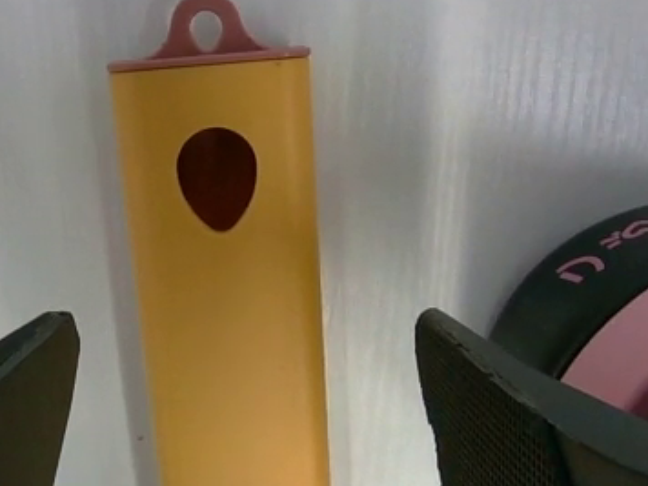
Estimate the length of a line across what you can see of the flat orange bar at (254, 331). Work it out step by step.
Actual size ≈ 4.6 cm
Edge pixels: (142, 337), (320, 328)
Size in the image = √((320 − 142)² + (337 − 328)²) = 178 px
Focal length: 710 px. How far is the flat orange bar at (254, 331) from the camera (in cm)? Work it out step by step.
Distance = focal length × actual size ÷ size in the image = 710 × 4.6 ÷ 178 = 18.3 cm
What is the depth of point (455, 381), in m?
0.121
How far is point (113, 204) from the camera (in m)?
0.207
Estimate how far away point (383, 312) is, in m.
0.216
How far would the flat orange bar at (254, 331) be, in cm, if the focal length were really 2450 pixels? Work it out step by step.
Distance = focal length × actual size ÷ size in the image = 2450 × 4.6 ÷ 178 = 63.3 cm
